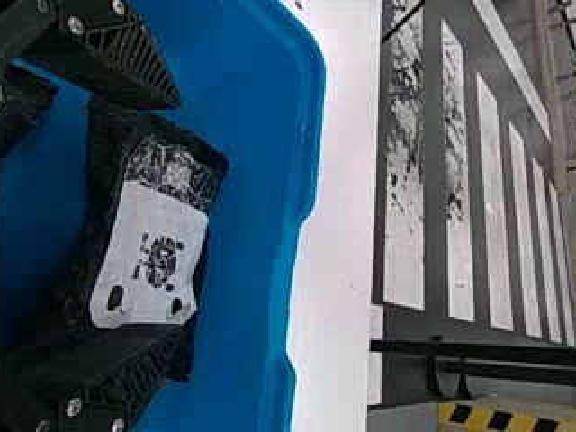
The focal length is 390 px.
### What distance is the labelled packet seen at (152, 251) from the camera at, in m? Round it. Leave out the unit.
0.19

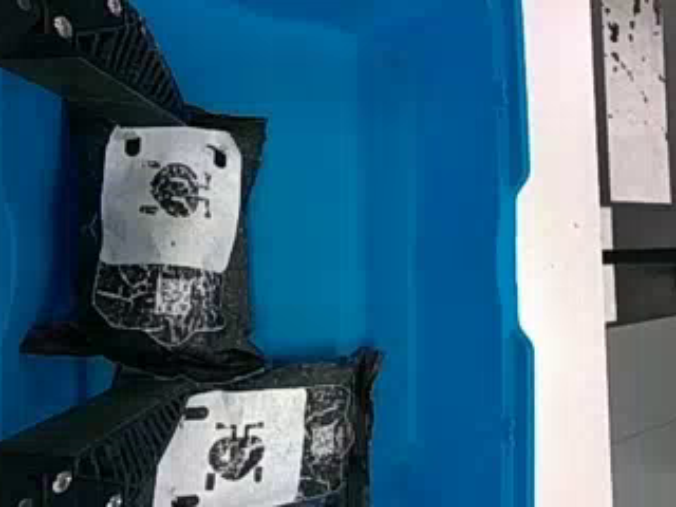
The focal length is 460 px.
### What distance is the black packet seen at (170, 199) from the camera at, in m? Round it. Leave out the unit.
0.19

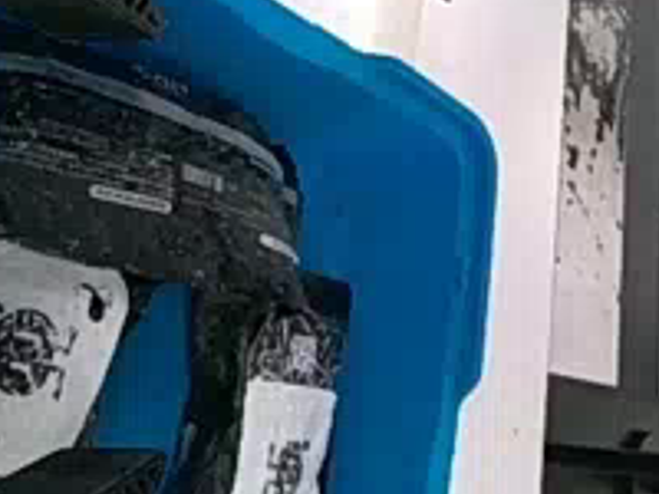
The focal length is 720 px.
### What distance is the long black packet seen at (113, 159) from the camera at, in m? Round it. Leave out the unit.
0.22

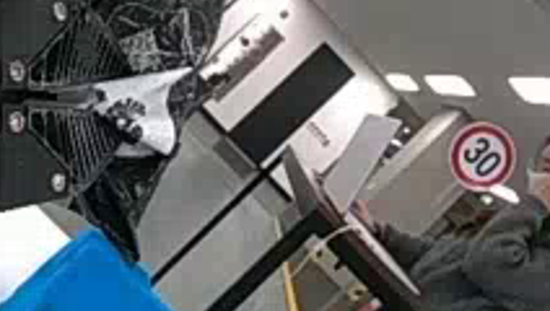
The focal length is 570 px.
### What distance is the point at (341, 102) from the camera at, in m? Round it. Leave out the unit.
6.88

